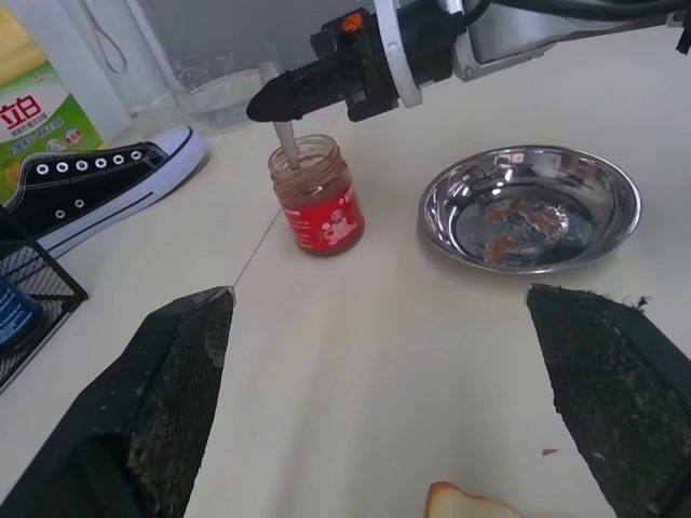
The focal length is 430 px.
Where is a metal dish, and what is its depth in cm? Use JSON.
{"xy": [522, 209], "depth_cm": 31.7}
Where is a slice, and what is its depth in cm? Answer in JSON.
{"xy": [447, 501], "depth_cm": 18.6}
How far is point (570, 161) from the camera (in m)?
0.313
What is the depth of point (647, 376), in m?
0.062
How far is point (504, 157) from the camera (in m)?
0.336
